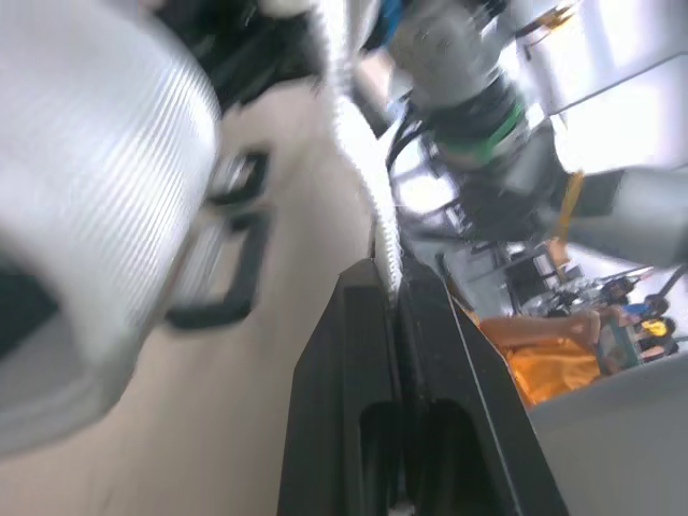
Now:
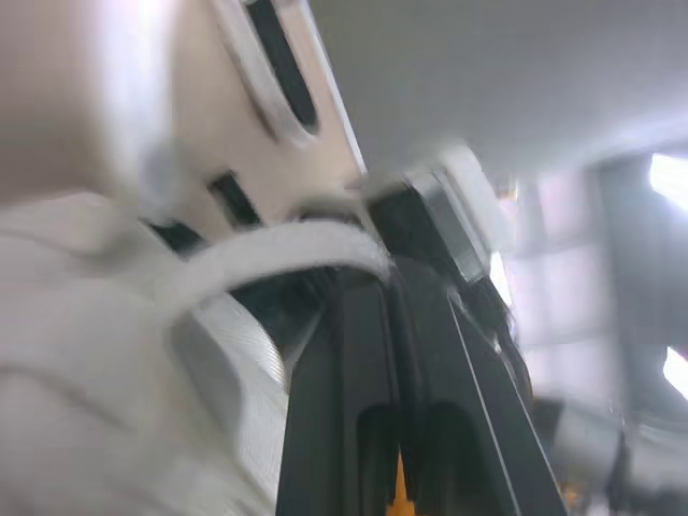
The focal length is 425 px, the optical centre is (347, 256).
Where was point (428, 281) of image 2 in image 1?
on the gripper
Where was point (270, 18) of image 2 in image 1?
out of view
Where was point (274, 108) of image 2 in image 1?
out of view
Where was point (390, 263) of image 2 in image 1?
moved
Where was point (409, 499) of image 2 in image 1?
on the gripper
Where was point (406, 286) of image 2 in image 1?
on the gripper
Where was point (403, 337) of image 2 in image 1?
on the gripper
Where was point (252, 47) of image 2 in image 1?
out of view
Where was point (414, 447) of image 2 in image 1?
on the gripper
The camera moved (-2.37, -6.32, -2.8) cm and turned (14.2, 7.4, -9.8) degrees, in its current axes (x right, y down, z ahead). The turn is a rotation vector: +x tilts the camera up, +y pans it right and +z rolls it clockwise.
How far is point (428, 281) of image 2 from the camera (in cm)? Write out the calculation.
Match in image 1: it moves with the camera, so can't triangulate
Depth by eye ≈ 7.7 cm
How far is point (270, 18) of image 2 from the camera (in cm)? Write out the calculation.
Match in image 1: out of view, so can't triangulate
Depth by eye ≈ 35.0 cm
